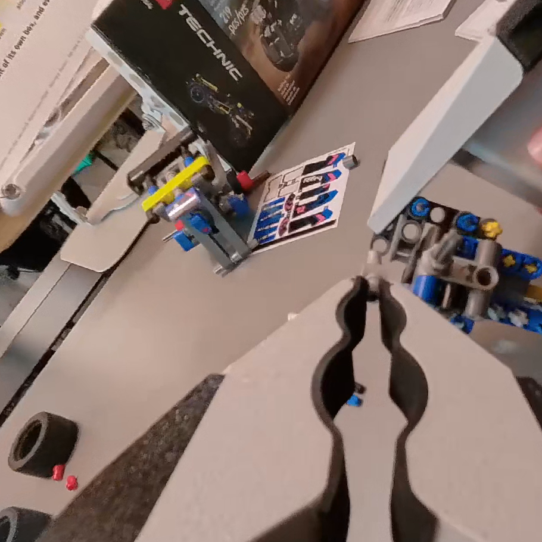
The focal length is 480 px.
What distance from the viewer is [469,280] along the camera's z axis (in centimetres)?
13.6

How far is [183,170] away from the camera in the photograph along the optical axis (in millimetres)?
365

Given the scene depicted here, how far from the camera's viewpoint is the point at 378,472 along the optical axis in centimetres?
19.1

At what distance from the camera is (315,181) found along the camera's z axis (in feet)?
1.175

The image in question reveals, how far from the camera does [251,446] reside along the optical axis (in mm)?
80

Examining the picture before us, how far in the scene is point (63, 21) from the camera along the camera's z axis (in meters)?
0.456

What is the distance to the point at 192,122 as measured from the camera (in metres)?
0.397

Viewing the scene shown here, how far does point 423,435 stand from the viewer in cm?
7.6
